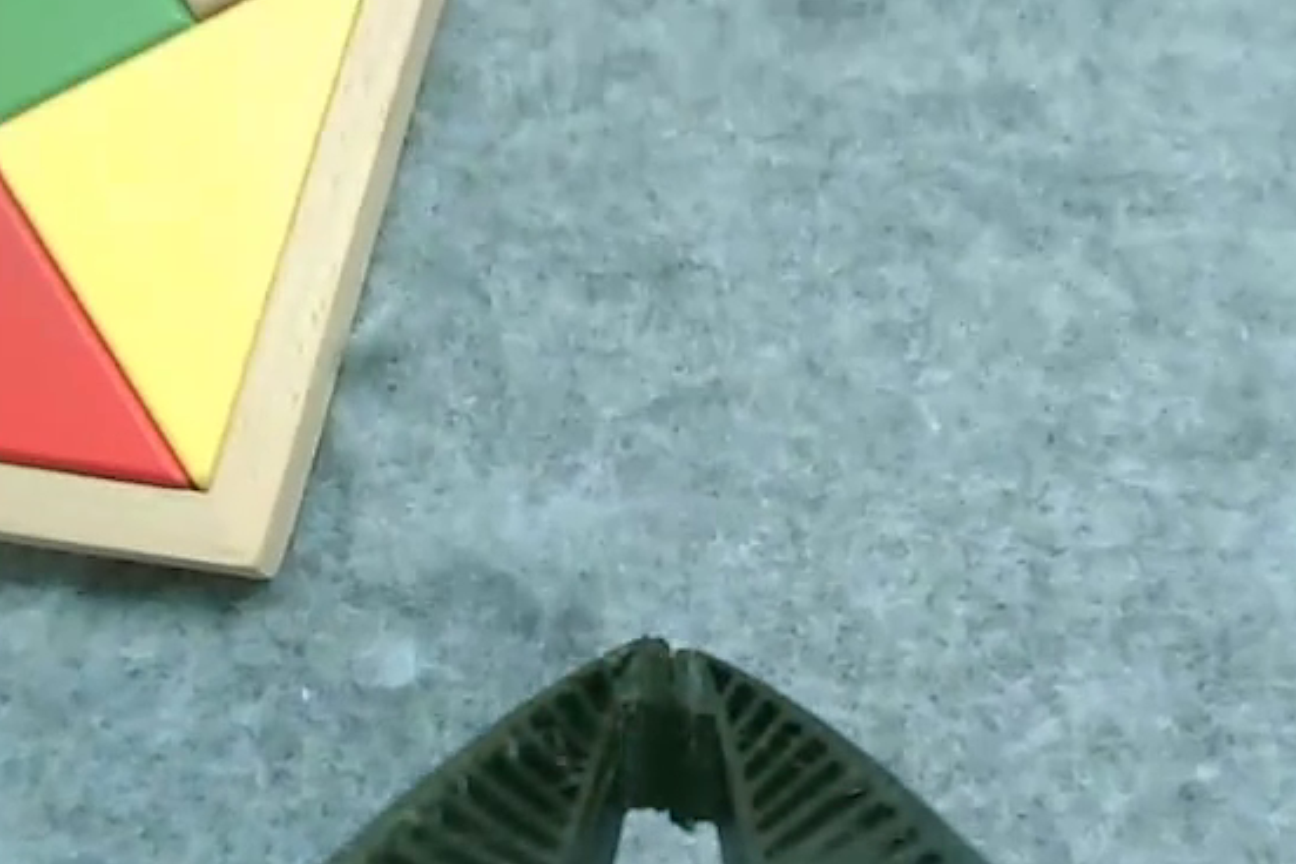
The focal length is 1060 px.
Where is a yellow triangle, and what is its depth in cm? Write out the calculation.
Position in the image: (156, 177)
Opposite edges: (0, 124), (291, 216)
Apparent size = √((291 - 0)² + (216 - 124)²) = 305 px
Actual size ≈ 4.8 cm
Distance = focal length × actual size / apparent size = 1060 × 4.8 / 305 = 16.7 cm
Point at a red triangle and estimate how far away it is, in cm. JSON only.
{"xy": [50, 405], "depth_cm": 14.9}
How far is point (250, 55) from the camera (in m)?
0.168
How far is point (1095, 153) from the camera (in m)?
0.181
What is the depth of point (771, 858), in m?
0.091
